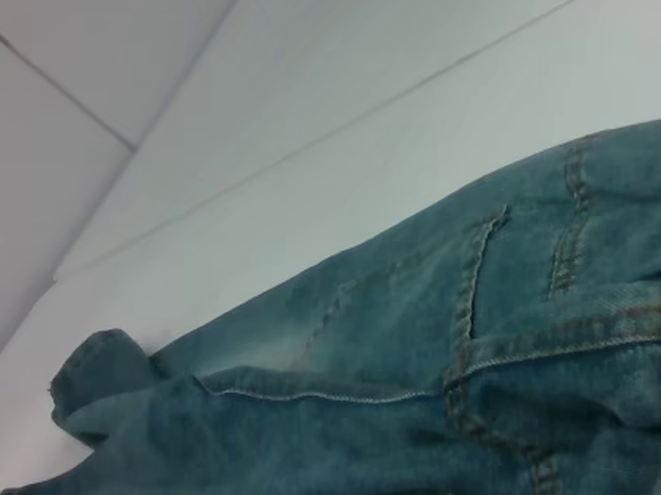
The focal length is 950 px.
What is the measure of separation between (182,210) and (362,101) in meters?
0.226

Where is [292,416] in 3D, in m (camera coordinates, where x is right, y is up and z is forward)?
(-0.015, -0.066, 0.371)

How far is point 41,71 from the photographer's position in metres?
1.047

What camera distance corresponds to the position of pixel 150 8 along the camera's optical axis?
114.6cm

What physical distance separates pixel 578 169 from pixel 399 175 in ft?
0.669

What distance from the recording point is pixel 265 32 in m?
1.018

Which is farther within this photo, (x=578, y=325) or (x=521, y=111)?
(x=521, y=111)

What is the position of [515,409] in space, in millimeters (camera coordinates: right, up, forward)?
(54, -47, 276)

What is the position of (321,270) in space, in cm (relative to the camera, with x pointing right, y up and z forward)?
(-0.5, -1.2, 50.0)

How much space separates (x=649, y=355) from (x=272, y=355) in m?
0.267

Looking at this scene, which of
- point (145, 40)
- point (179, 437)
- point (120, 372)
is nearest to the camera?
point (179, 437)

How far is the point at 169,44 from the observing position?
45.45 inches

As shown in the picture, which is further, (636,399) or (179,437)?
(179,437)

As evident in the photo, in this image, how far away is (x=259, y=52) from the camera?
970 millimetres

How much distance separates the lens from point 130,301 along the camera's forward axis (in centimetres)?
74.4

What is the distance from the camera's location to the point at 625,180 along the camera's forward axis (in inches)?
11.98

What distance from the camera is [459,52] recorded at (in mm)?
570

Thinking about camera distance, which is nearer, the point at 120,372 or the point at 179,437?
the point at 179,437

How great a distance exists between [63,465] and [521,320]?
414 mm

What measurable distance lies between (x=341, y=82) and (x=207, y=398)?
34.7 cm

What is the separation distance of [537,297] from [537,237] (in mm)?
29

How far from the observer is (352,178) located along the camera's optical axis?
0.567 metres

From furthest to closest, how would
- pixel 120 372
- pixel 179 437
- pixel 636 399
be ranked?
pixel 120 372
pixel 179 437
pixel 636 399
